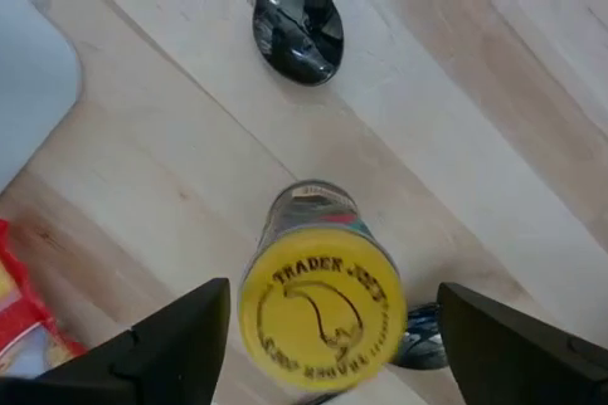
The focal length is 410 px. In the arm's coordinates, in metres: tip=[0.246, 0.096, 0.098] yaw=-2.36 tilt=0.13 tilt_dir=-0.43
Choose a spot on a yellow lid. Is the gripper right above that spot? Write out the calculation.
Yellow lid: at (324, 303)
Where the gripper would land: (336, 292)
Error right in the image: about -0.003 m
Error up in the image: about -0.003 m
Image right, in the arm's axes = (cos(yaw), sin(yaw)) = (cos(-2.36), sin(-2.36)) = (-0.710, -0.704)
Image up, in the arm's axes = (-sin(yaw), cos(yaw)) = (0.704, -0.710)
Move = error right * image right + error up * image up = -0.003 * (-0.710, -0.704) + (-0.003) * (0.704, -0.710) = (0.000, 0.004) m
Target = tip + move = (0.246, 0.096) + (0.000, 0.004) = (0.246, 0.100) m
Distance to move = sqrt(0.000^2 + 0.004^2) = 0.004 m
Lined up (within 0.02 m)? 0.004 < 0.02, so yes
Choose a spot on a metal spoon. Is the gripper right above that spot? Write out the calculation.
Metal spoon: at (421, 352)
Where the gripper would land: (336, 292)
Error right in the image: about 0.053 m
Error up in the image: about -0.075 m
Image right, in the arm's axes = (cos(yaw), sin(yaw)) = (cos(-2.36), sin(-2.36)) = (-0.710, -0.704)
Image up, in the arm's axes = (-sin(yaw), cos(yaw)) = (0.704, -0.710)
Move = error right * image right + error up * image up = 0.053 * (-0.710, -0.704) + (-0.075) * (0.704, -0.710) = (-0.090, 0.016) m
Target = tip + move = (0.246, 0.096) + (-0.090, 0.016) = (0.156, 0.112) m
Distance to move = sqrt((-0.090)^2 + 0.016^2) = 0.091 m
Lined up (within 0.02 m)? 0.091 >= 0.02, so no
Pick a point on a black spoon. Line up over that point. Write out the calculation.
Black spoon: at (298, 33)
Where the gripper would land: (336, 292)
Error right in the image: about -0.013 m
Error up in the image: about 0.083 m
Image right, in the arm's axes = (cos(yaw), sin(yaw)) = (cos(-2.36), sin(-2.36)) = (-0.710, -0.704)
Image up, in the arm's axes = (-sin(yaw), cos(yaw)) = (0.704, -0.710)
Move = error right * image right + error up * image up = -0.013 * (-0.710, -0.704) + 0.083 * (0.704, -0.710) = (0.068, -0.050) m
Target = tip + move = (0.246, 0.096) + (0.068, -0.050) = (0.314, 0.046) m
Distance to move = sqrt(0.068^2 + (-0.050)^2) = 0.084 m
Lined up to begin with (within 0.02 m)? 0.084 >= 0.02, so no
